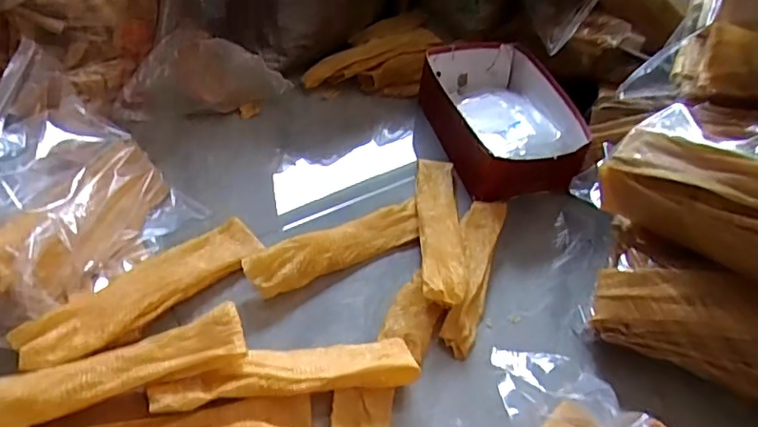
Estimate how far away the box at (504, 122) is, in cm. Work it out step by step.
Edges: (426, 119), (584, 119)
Actual size ≈ 30.7 cm
Size in pixels = 584 - 426 = 158 px
Focal length ≈ 560 px
Depth = focal length * actual size / size in pixels = 560 * 30.7 / 158 = 108.8 cm
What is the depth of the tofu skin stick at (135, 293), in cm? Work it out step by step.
Edges: (19, 362), (257, 238)
Actual size ≈ 37.3 cm
Size in pixels = sqrt((257 - 19)^2 + (362 - 238)^2) = 268 px
Depth = focal length * actual size / size in pixels = 560 * 37.3 / 268 = 77.9 cm
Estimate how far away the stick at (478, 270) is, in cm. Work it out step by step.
Edges: (494, 202), (457, 359)
Actual size ≈ 25.1 cm
Size in pixels = sqrt((494 - 457)^2 + (359 - 202)^2) = 161 px
Depth = focal length * actual size / size in pixels = 560 * 25.1 / 161 = 87.3 cm
